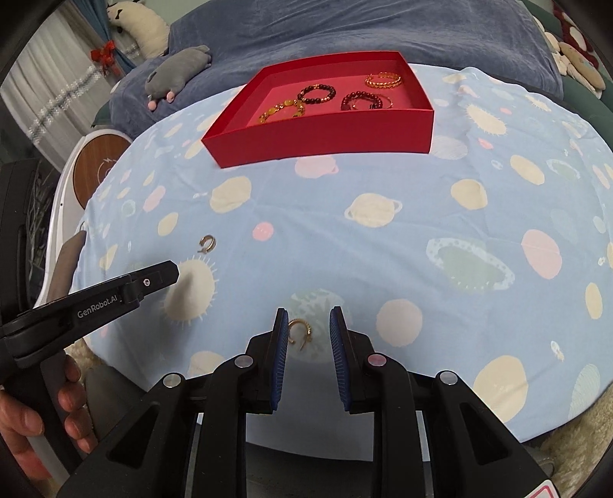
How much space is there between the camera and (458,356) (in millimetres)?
117

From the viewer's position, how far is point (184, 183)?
0.279m

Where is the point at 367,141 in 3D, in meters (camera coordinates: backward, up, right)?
(-0.202, 0.110, 0.057)

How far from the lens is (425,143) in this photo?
186 mm

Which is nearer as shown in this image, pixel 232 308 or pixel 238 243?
pixel 232 308

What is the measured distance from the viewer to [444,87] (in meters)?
0.258

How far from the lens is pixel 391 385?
0.209 ft

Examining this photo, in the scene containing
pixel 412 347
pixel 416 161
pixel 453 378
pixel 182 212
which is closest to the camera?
pixel 453 378

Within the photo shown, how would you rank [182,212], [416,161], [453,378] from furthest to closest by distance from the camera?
[182,212]
[416,161]
[453,378]

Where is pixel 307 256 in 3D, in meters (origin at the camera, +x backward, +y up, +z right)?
(-0.178, 0.001, 0.000)

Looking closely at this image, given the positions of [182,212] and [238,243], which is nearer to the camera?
[238,243]

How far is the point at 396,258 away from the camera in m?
0.158

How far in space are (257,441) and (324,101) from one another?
39.0cm

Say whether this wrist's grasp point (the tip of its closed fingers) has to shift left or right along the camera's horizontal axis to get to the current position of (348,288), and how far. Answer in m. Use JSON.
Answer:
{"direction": "right", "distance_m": 0.027}

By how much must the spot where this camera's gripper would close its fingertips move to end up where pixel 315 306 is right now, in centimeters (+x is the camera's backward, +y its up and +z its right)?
(-2.9, 0.3, 0.4)

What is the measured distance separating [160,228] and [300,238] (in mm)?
185

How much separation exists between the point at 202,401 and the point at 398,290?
0.427ft

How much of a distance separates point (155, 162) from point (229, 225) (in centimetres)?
29.1

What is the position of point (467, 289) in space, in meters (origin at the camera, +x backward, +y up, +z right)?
(-0.133, -0.022, 0.108)

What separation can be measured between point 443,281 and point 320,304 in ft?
0.284

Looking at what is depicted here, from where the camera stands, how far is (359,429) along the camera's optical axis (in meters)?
0.113

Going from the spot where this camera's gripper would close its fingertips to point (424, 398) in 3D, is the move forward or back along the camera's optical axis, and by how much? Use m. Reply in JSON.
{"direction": "back", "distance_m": 0.066}

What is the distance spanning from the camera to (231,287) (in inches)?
7.20

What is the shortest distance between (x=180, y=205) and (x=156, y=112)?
108.1cm

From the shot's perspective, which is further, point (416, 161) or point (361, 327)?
point (416, 161)

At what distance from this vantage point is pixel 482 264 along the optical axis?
13.7 centimetres

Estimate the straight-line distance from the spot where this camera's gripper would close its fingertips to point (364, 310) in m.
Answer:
0.040
